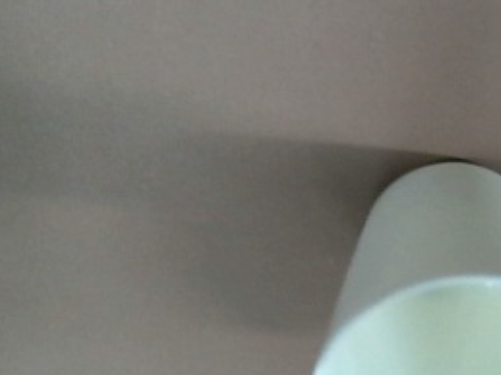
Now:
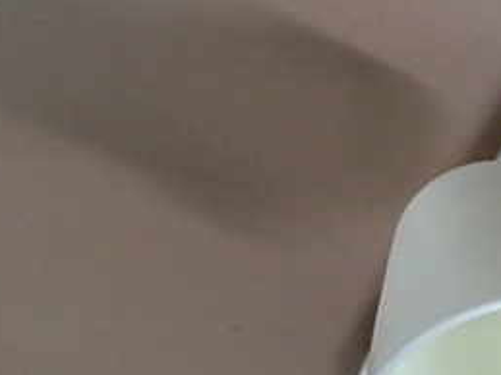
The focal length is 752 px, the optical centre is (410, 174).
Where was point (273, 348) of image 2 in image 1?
out of view
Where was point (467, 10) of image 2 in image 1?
out of view
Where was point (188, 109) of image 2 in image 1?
out of view
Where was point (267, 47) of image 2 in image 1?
out of view
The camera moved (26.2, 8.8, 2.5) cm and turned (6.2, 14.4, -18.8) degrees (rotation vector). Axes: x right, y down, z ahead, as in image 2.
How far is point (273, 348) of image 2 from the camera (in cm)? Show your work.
Same point in image 1: out of view, so can't triangulate
Estimated depth ≈ 29.9 cm
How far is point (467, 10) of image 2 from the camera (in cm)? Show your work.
Same point in image 1: out of view, so can't triangulate
Estimated depth ≈ 26.0 cm
